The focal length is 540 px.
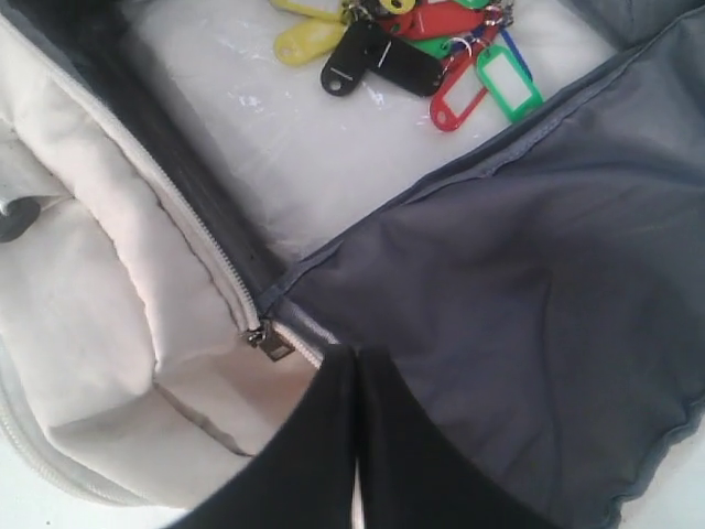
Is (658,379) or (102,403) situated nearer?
(102,403)

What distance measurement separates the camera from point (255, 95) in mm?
322

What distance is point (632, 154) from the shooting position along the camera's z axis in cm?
27.7

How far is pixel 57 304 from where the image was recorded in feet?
0.617

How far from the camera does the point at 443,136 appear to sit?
0.312m

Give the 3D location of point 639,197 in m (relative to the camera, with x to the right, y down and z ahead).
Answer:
(0.147, -0.022, 0.278)

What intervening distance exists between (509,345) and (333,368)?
0.671 feet

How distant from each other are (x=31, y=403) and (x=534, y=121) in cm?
24.9

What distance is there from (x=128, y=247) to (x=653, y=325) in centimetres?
26.3

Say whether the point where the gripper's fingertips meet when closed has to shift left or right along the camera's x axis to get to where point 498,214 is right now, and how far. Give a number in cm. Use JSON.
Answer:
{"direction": "right", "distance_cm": 7.1}

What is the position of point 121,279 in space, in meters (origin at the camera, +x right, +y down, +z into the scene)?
(-0.081, 0.014, 0.192)

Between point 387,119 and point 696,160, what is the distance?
161 mm

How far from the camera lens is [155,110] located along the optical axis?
320mm

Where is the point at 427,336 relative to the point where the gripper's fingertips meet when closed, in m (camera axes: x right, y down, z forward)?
(0.037, 0.016, 0.152)

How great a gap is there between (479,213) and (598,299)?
0.086 m

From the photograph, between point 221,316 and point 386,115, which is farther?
point 386,115

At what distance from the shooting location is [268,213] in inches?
12.22

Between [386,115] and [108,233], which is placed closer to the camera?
[108,233]

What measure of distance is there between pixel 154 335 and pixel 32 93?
110 mm

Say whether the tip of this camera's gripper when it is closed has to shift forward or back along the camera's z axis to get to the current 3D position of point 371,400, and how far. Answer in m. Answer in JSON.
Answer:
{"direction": "back", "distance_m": 0.029}

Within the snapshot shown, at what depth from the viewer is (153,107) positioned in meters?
0.320

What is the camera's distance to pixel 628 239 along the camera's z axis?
285mm

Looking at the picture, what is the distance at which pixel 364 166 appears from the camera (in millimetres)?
311

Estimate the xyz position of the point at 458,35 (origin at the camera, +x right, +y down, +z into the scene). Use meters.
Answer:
(0.062, -0.118, 0.314)

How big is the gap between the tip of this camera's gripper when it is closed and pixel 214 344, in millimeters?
103
